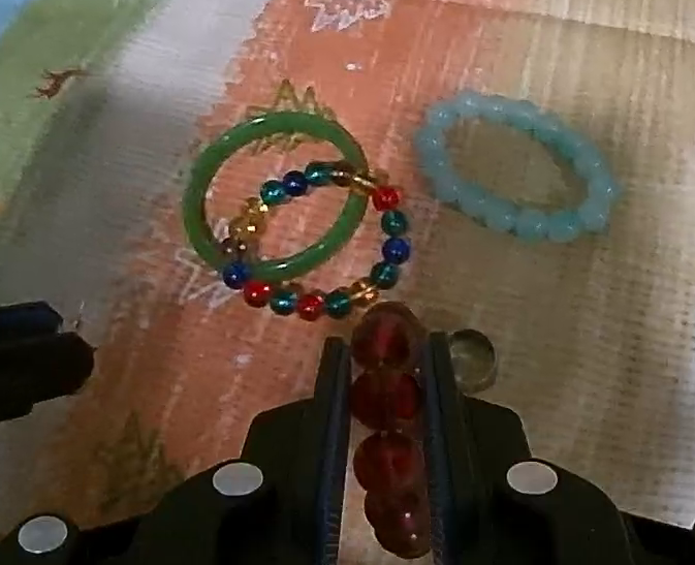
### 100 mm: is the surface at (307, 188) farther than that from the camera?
Yes.

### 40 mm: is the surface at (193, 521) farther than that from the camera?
Yes.

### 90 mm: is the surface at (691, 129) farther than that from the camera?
Yes.

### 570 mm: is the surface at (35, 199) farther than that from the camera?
No.

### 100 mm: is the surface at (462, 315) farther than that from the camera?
Yes.

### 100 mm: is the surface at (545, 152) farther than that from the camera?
Yes.

